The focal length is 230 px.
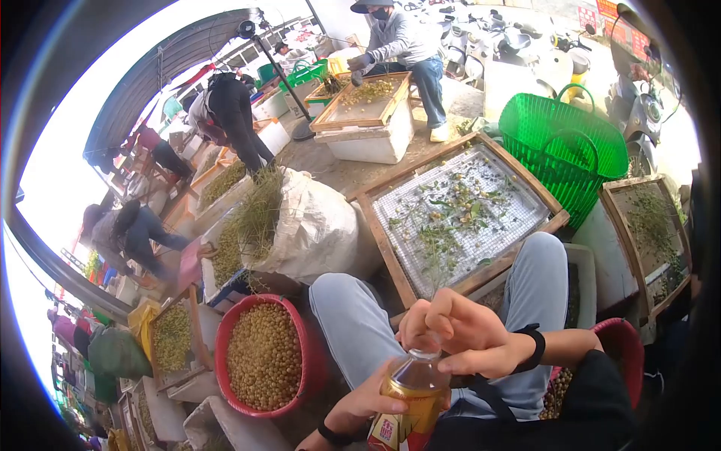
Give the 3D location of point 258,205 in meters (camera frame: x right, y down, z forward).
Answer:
(-0.260, -0.046, 0.571)

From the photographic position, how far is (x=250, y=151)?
4.551 ft

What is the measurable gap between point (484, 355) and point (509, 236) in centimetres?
52.3

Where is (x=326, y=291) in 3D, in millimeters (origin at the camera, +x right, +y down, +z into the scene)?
(-60, 136, 439)

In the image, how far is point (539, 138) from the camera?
952 millimetres

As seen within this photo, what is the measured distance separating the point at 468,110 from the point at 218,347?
2.269 meters

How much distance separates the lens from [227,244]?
1115 millimetres

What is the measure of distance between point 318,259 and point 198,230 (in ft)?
4.557

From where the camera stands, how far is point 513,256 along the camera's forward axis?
0.472 m

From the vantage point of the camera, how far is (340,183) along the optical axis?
5.035 ft

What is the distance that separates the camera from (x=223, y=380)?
666 mm

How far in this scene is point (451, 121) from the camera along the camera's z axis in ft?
4.810

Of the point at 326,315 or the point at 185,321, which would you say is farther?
the point at 185,321

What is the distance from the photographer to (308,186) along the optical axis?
0.646m

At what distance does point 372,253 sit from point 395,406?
0.656 metres

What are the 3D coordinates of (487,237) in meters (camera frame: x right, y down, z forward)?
(0.362, 0.041, 0.566)

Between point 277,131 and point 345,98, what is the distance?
0.987 m

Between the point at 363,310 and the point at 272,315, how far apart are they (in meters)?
0.510

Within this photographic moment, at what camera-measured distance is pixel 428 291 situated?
20.94 inches
